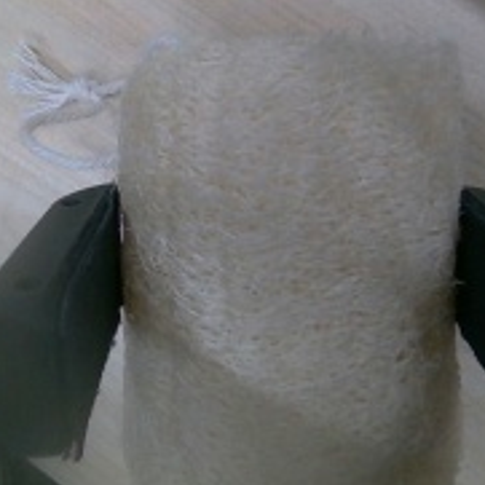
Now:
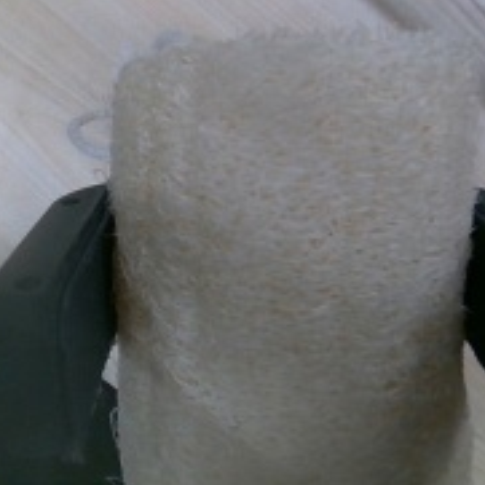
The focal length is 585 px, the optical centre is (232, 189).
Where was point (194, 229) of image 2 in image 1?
moved
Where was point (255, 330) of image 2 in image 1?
moved
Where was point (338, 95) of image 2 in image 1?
moved
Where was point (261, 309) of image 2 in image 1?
moved
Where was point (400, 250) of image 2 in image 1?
moved
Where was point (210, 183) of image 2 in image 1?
moved
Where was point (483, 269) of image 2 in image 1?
on the gripper
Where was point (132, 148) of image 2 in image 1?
moved
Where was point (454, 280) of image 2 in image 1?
on the gripper
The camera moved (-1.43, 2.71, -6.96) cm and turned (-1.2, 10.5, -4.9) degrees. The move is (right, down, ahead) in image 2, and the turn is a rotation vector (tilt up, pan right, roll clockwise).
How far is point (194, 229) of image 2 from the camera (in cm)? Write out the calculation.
Match in image 1: it moved, so can't triangulate
Depth ≈ 8.0 cm
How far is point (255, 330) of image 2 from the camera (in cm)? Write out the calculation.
Match in image 1: it moved, so can't triangulate
Depth ≈ 8.0 cm
